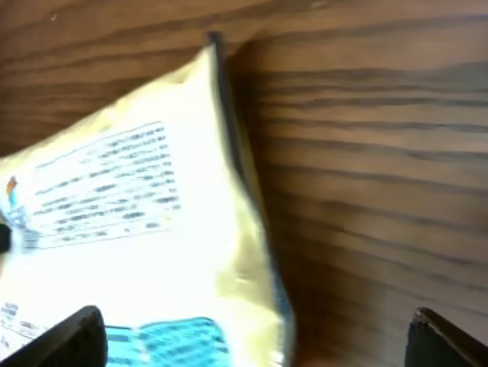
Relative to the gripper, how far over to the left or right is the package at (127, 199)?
5.0 cm to the left
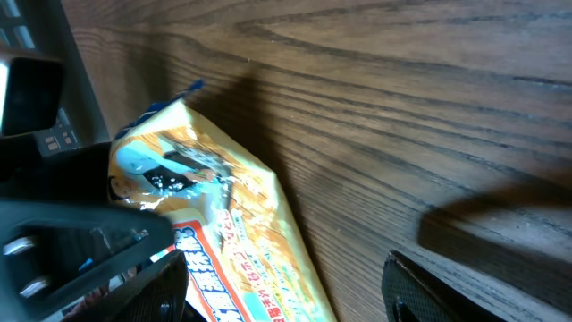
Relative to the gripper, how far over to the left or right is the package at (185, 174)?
4.9 cm to the left
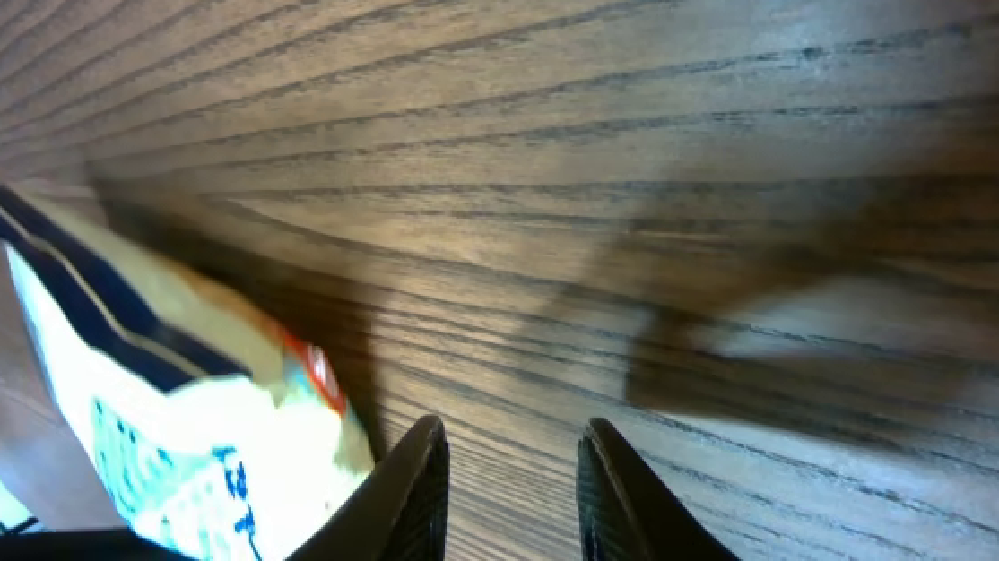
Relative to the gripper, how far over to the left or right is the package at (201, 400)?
7.0 cm to the left
